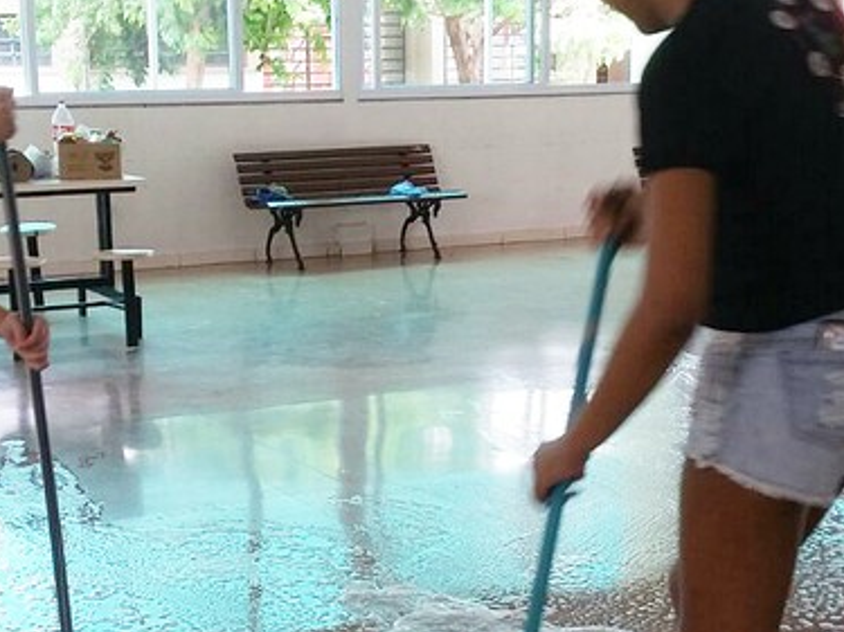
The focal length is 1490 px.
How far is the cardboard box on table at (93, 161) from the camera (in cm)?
697.3
